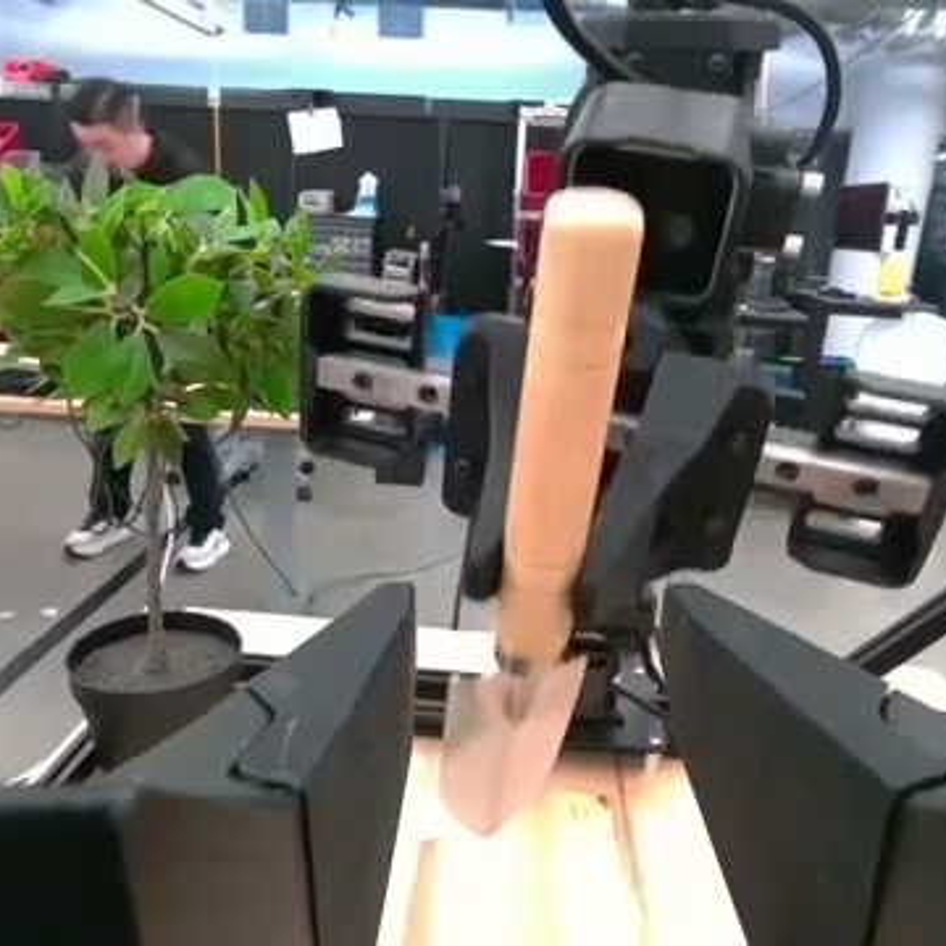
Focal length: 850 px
The span of the pale wooden tool handle from edge to edge is 0.6 inches.
The distance separating the pale wooden tool handle @ <592, 222> and the dark pot @ <135, 705> is roughly 20.7 inches.
Comparing the dark pot and the pale wooden tool handle, the smaller distance from the camera belongs to the pale wooden tool handle.
